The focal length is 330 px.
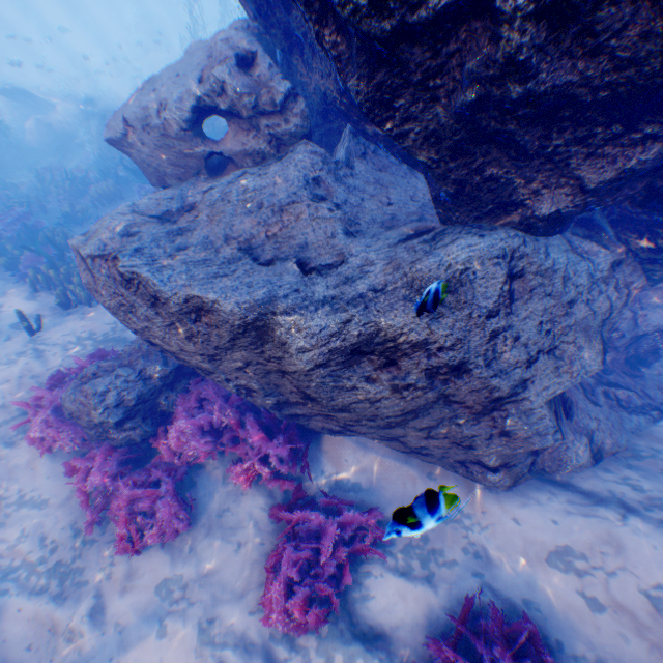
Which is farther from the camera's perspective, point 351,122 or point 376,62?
point 351,122

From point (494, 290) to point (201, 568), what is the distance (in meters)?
5.62

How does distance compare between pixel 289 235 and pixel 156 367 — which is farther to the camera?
pixel 156 367

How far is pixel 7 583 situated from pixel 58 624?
1123 mm

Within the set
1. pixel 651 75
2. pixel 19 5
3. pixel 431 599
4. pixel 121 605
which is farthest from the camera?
pixel 19 5

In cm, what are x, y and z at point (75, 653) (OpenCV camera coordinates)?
(-339, 426, 439)

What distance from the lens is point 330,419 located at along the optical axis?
528 cm

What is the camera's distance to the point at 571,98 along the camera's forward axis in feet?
8.91

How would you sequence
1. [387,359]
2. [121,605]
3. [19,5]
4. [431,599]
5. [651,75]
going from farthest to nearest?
[19,5]
[121,605]
[431,599]
[387,359]
[651,75]

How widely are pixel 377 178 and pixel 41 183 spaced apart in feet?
52.4

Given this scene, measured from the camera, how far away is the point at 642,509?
14.7 ft

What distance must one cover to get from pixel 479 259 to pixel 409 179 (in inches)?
108

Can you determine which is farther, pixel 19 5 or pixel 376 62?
pixel 19 5

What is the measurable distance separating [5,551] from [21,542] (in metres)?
0.21

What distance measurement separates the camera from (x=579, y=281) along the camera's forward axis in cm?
462

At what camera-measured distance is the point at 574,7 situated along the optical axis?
2090 mm

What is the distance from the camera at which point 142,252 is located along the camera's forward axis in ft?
14.7

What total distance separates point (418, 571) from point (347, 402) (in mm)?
2623

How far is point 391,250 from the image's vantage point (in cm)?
419

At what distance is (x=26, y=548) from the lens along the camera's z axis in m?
5.21

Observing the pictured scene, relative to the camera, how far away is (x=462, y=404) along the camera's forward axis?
440 centimetres

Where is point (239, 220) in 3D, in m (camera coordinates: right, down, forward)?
(-1.31, -1.59, 4.73)

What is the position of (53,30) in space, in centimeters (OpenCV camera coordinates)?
(-3789, -4099, 4516)
